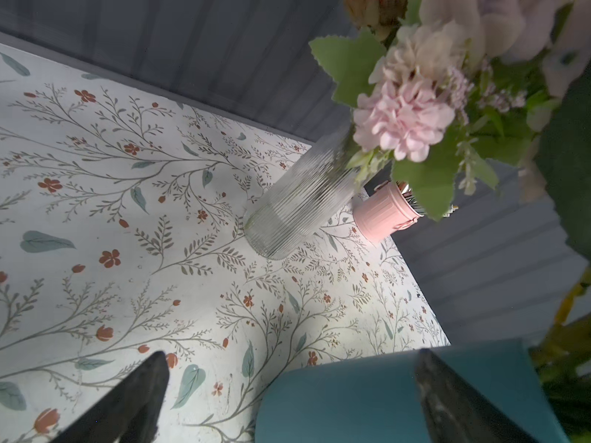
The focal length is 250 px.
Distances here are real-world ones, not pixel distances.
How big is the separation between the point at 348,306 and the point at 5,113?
450mm

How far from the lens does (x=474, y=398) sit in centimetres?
7.0

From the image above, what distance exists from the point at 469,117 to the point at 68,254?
11.47 inches

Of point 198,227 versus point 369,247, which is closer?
point 198,227

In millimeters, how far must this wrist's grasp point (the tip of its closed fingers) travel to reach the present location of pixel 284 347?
212

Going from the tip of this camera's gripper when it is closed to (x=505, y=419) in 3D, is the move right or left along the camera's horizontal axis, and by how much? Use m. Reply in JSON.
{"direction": "right", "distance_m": 0.056}

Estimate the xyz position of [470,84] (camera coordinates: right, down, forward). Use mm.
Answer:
(73, -54, 106)

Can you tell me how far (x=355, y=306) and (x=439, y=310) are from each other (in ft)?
1.160

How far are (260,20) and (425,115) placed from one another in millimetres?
372

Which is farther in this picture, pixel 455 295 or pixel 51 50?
pixel 455 295

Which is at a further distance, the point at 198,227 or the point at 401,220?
the point at 401,220

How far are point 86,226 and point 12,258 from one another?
5.0cm

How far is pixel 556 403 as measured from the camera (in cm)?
11.9

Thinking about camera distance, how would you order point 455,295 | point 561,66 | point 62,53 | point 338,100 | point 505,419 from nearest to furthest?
point 505,419
point 561,66
point 338,100
point 62,53
point 455,295

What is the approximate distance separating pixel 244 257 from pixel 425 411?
25.2 centimetres

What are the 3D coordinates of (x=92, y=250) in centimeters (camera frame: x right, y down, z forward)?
(-17.7, 2.3, 21.2)

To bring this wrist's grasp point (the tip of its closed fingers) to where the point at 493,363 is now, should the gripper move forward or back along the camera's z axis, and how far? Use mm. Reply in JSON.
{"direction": "forward", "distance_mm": 36}

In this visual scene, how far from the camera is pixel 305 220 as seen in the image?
0.303 meters

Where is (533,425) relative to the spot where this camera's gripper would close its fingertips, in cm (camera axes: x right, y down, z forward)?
(10.4, 3.1, 1.3)

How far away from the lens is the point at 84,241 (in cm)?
21.1

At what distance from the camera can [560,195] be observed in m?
0.097

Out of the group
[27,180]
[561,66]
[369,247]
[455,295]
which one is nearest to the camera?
[561,66]

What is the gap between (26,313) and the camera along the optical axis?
16.8cm

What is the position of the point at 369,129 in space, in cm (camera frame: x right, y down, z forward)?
(3.4, -4.0, 11.6)

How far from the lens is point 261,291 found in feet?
1.003

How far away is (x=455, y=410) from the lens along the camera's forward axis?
0.074 m

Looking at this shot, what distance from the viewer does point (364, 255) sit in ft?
1.672
